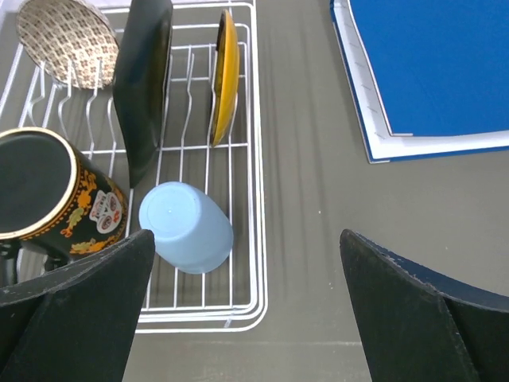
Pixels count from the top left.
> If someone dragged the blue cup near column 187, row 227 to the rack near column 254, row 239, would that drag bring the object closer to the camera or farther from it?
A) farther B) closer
A
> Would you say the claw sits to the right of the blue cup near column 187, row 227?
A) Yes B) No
A
